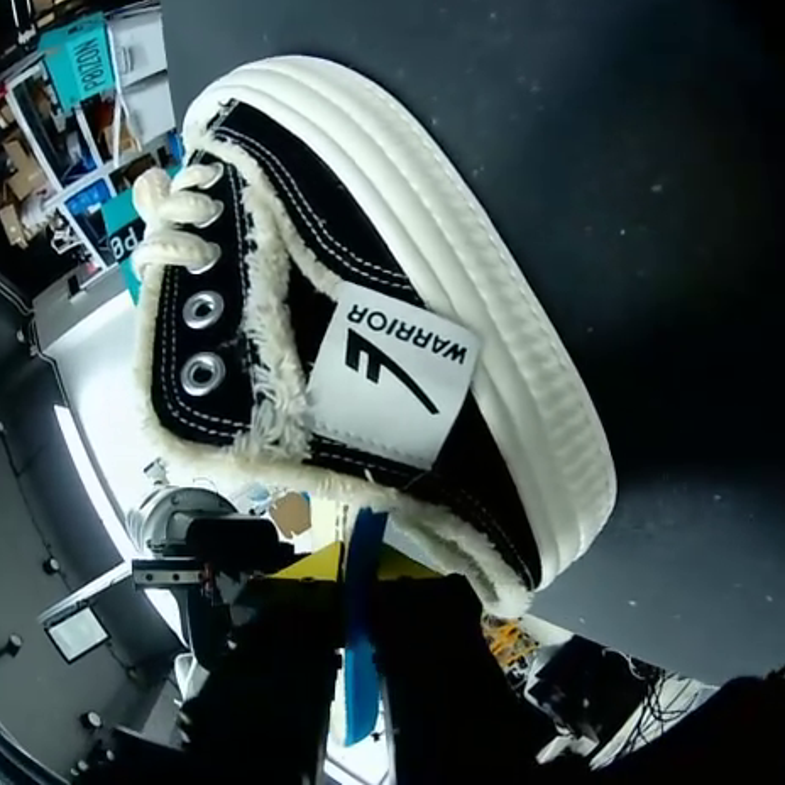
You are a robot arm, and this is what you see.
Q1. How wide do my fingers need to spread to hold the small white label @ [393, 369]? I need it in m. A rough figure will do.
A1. 0.04

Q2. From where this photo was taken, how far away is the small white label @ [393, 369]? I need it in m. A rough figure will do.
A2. 0.08

